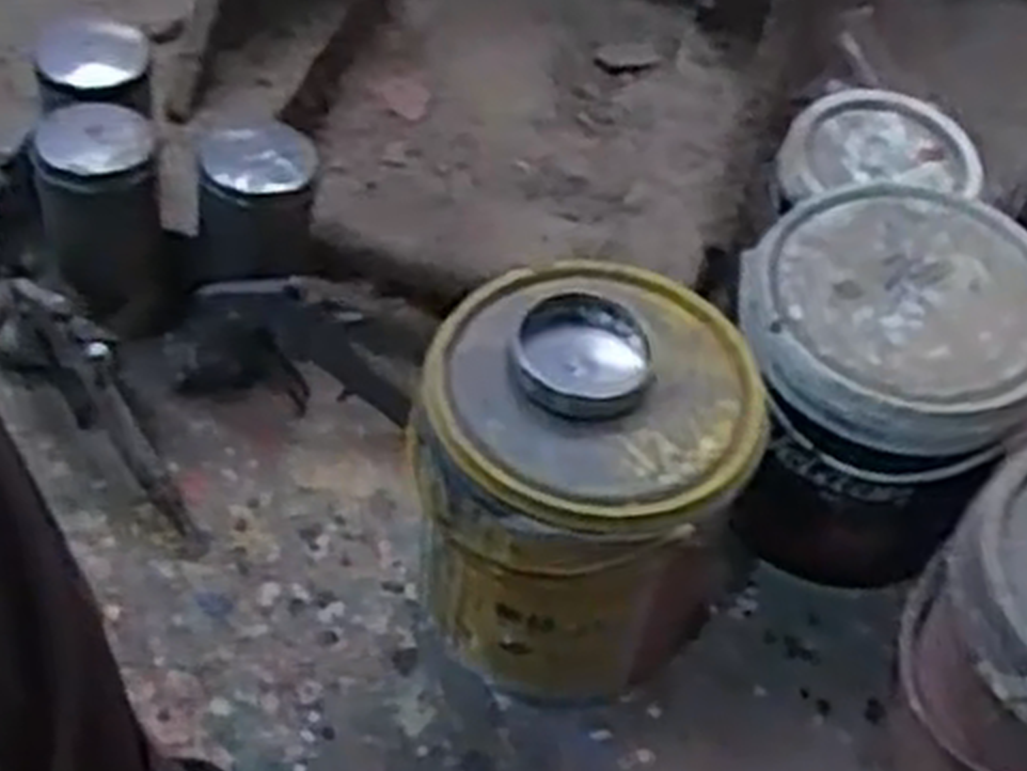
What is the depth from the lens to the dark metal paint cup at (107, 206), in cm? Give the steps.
Edge pixels: (104, 103), (117, 333)
True span parallel to the image plane ≈ 15.7 cm
Apparent span = sqrt((117 - 104)^2 + (333 - 103)^2) = 230 px
Focal length ≈ 1460 px
Distance from the camera = focal length * true span / apparent span = 1460 * 15.7 / 230 = 99.7 cm
